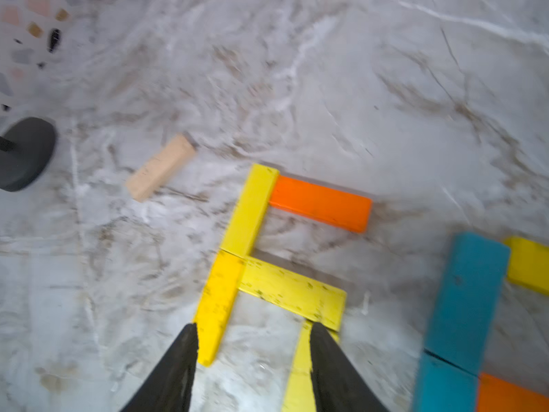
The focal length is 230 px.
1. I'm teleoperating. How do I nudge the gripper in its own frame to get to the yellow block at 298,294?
37 mm right, 63 mm down, 82 mm forward
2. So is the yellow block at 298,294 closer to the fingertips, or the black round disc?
the yellow block
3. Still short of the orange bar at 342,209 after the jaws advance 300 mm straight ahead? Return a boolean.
false
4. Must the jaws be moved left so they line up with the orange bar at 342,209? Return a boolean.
false
